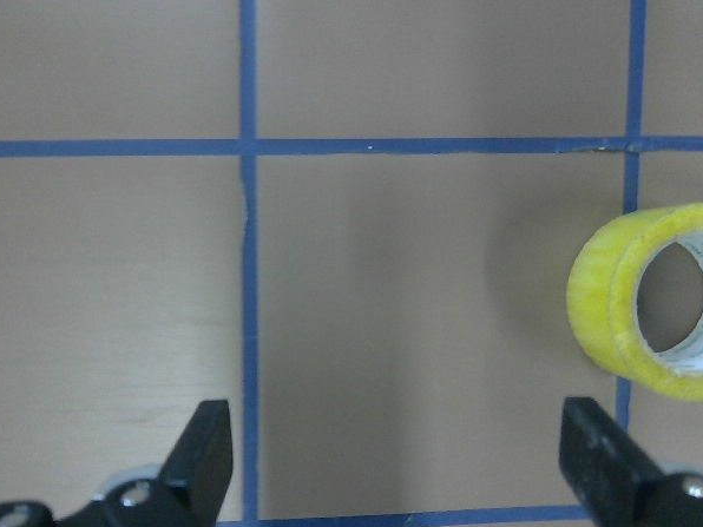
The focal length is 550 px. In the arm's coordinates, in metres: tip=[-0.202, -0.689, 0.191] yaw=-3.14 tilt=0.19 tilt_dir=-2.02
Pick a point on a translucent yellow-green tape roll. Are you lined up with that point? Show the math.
Translucent yellow-green tape roll: pixel (609, 268)
Spot straight below the gripper: (355, 332)
Gap right in the picture ≈ 0.141 m
Gap up in the picture ≈ 0.040 m
Picture right, in the arm's axes = (cos(yaw), sin(yaw)) = (cos(-3.14), sin(-3.14)) = (-1.000, -0.002)
Picture up, in the arm's axes = (-sin(yaw), cos(yaw)) = (0.002, -1.000)
Move = gap right × picture right + gap up × picture up = 0.141 × (-1.000, -0.002) + 0.040 × (0.002, -1.000) = (-0.141, -0.040) m
Goal = tip + move = (-0.202, -0.689) + (-0.141, -0.040) = (-0.343, -0.729) m
Distance to move = √((-0.141)² + (-0.040)²) = 0.147 m
Lined up (within 0.02 m)? 0.147 ≥ 0.02, so no
